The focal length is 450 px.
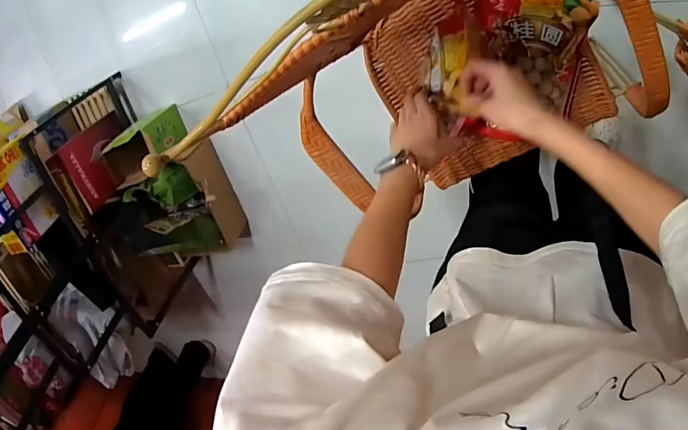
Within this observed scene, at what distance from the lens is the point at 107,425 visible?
2.219 metres

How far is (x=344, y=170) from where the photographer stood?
2.251 ft

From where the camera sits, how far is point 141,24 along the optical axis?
1369 mm

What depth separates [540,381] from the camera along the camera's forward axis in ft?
0.923

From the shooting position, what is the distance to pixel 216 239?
1.478 metres

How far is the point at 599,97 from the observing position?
71.3 cm

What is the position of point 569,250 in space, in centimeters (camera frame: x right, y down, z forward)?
(30.1, 4.7, 54.4)

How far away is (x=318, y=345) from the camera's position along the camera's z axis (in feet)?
1.064

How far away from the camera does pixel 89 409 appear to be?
227.4 cm

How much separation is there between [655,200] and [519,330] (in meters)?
0.194

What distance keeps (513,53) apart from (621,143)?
0.710m

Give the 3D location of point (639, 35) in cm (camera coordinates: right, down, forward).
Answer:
(37.8, -24.4, 45.8)

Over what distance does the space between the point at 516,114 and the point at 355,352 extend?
296mm

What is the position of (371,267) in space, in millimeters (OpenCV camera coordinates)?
(26, 49, 419)

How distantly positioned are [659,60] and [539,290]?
14.37 inches

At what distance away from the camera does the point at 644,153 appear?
1118 mm
